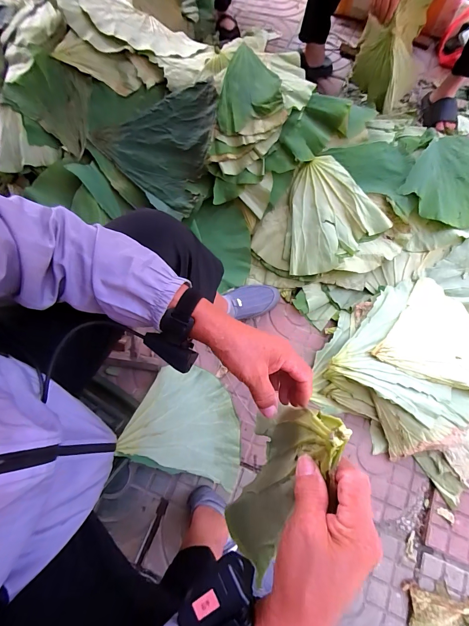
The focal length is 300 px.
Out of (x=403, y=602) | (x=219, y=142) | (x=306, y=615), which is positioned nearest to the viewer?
(x=306, y=615)

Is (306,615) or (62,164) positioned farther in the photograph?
(62,164)

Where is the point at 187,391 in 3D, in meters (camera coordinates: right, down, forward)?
(-0.130, 0.214, 0.836)

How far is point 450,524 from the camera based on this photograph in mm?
737

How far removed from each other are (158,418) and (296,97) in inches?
38.05

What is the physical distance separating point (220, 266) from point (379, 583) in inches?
32.34

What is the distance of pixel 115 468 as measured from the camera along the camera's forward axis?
2.220 feet

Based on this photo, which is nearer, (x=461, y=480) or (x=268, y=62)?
(x=461, y=480)

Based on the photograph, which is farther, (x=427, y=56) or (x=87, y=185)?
(x=427, y=56)

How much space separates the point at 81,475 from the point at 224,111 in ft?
3.089

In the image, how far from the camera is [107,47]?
2.963 feet

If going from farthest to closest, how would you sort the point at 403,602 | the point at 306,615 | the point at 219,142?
the point at 219,142 → the point at 403,602 → the point at 306,615

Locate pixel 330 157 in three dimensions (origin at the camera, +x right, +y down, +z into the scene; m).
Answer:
(0.292, -0.476, 0.930)

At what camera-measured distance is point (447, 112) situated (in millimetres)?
1175

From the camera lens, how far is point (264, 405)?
36.4 centimetres

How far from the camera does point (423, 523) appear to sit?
743 mm

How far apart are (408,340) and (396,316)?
76 mm

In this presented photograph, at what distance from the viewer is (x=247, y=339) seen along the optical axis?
0.360 meters

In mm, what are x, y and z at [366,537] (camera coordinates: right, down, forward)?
(103, 175, 238)

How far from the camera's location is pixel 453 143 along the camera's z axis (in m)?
0.940

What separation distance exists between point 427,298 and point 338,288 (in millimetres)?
253

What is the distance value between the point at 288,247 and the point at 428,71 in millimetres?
1195

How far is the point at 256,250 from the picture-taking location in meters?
0.950
